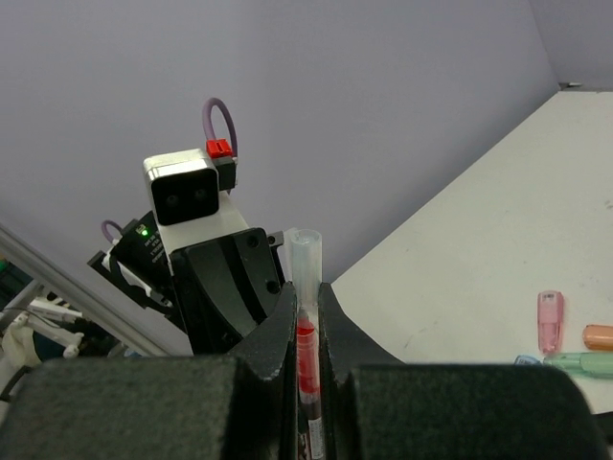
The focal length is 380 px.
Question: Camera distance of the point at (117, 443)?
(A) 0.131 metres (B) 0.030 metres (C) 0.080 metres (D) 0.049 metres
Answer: (B) 0.030 metres

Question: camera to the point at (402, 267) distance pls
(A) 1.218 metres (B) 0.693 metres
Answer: (B) 0.693 metres

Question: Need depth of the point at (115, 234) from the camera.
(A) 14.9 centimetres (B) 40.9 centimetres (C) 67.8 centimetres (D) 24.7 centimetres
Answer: (C) 67.8 centimetres

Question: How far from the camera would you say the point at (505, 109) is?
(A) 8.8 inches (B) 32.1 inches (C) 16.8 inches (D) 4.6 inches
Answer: (B) 32.1 inches

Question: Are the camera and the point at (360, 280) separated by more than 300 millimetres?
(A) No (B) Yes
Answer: (B) Yes

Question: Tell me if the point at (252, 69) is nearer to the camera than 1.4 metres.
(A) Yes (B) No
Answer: (A) Yes

